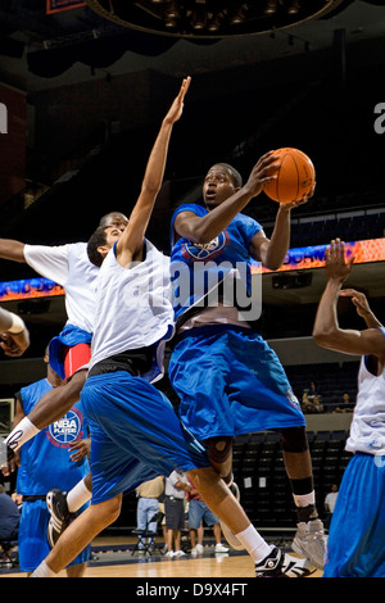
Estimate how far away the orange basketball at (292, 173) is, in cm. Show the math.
Endpoints: (289, 147), (289, 205)
True size: about 30.1 cm
Apparent size = 205 - 147 = 58 px
Focal length: about 860 px
Depth = focal length * true size / apparent size = 860 * 30.1 / 58 = 446.3 cm
